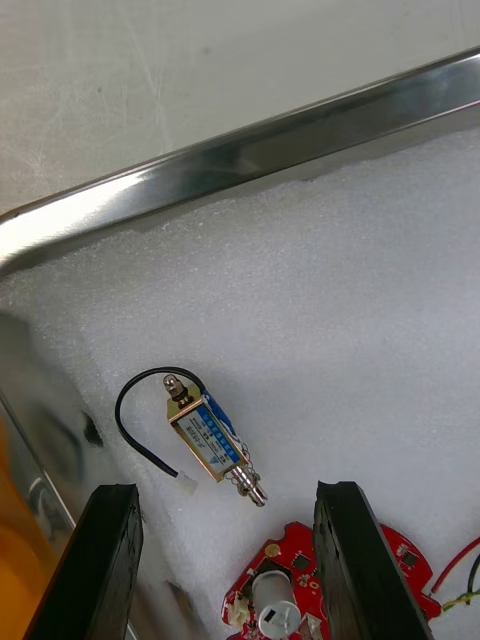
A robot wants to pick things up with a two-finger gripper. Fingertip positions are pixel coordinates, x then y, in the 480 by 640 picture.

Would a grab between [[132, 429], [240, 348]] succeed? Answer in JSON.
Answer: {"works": true}

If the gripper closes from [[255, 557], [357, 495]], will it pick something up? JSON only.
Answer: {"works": false, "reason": "misses"}

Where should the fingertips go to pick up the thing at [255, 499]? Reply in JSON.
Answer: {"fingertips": [[181, 463], [265, 412]]}

